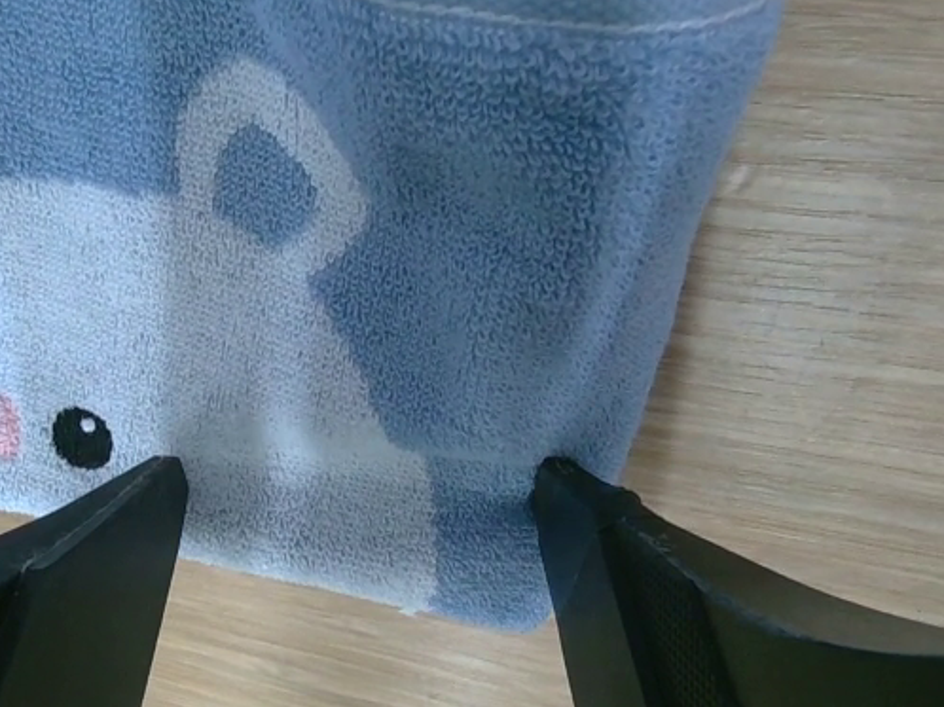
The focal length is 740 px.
If we only count the gripper's forward direction, how far is the towel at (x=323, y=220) from the fingertips? In inches, please.
That'd be 0.9 inches.
Would the tool's pointing direction hit within 1 inch of the towel? Yes or no?
no
